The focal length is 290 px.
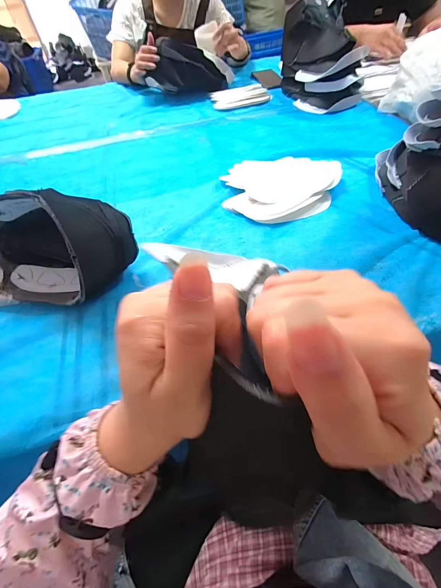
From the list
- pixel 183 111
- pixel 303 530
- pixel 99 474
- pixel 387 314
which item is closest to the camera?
pixel 387 314

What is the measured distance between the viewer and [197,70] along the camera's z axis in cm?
85.2

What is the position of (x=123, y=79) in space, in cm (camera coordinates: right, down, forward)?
(-34.1, -75.2, 100.3)

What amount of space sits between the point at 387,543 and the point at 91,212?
1.906 feet

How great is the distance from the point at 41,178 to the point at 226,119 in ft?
1.596

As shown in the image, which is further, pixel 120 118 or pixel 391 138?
pixel 120 118

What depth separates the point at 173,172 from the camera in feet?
2.094

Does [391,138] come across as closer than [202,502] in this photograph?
No

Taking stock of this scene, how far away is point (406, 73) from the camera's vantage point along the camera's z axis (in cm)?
67.6

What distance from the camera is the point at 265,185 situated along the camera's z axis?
54.9 centimetres

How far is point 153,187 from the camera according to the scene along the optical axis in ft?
2.016

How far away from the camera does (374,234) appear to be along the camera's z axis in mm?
477

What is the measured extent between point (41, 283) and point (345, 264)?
467mm

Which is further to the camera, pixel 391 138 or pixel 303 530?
pixel 391 138

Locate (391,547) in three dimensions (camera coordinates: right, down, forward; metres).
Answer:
(0.218, 0.323, 0.366)

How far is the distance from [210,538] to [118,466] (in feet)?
1.042

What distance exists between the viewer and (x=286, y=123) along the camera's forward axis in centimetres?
73.3

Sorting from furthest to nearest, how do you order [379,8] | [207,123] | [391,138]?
[379,8]
[207,123]
[391,138]

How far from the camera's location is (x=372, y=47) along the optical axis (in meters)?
0.902

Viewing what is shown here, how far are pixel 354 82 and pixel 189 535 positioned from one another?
1.039 m

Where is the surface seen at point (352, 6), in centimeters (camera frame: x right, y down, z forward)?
(51.6, -112.3, 112.1)

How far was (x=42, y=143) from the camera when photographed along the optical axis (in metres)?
0.784

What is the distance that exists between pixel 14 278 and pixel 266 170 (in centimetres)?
49.0
